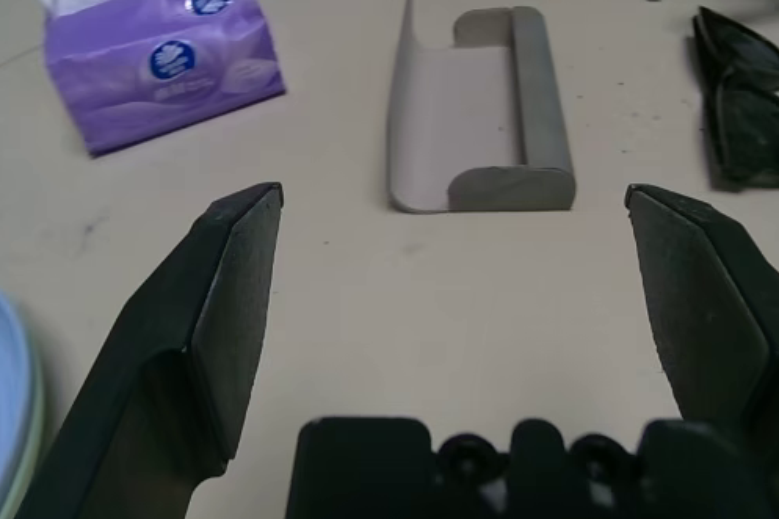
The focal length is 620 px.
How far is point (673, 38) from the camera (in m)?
0.376
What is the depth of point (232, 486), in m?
0.197
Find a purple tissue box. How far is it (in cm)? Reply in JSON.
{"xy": [151, 63], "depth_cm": 32.4}
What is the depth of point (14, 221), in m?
0.309
